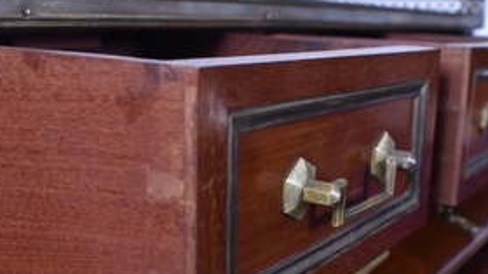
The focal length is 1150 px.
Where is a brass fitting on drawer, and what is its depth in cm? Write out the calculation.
Location: (337, 189)
Edges: (283, 205), (415, 161)
Size in the image = √((415 - 283)² + (205 - 161)²) = 139 px
Actual size ≈ 8.4 cm
Depth = focal length · actual size / size in the image = 1150 · 8.4 / 139 = 69.5 cm
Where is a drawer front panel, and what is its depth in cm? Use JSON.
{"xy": [332, 159], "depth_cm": 73.5}
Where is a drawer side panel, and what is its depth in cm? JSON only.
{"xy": [67, 187], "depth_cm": 65.3}
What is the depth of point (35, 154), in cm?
66.2
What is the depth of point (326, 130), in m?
0.719
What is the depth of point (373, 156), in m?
0.790
